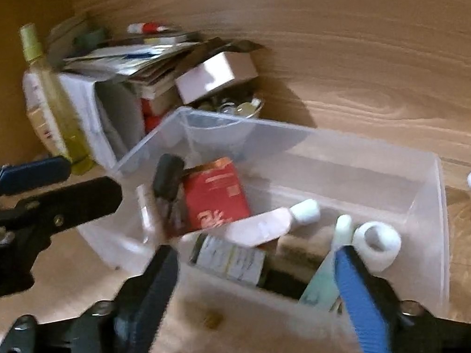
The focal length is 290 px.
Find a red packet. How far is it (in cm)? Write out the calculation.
Pixel: (214, 195)
Opposite edges: (185, 203), (240, 185)
Size in pixels = sqrt((240 - 185)**2 + (203 - 185)**2) = 58 px
Real size ~ 5.5 cm
Depth = focal length * real size / size in pixels = 290 * 5.5 / 58 = 27.5 cm
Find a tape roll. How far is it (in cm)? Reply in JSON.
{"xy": [377, 243], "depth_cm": 21.6}
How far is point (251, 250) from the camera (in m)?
0.193
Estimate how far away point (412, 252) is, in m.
0.213
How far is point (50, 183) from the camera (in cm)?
16.1
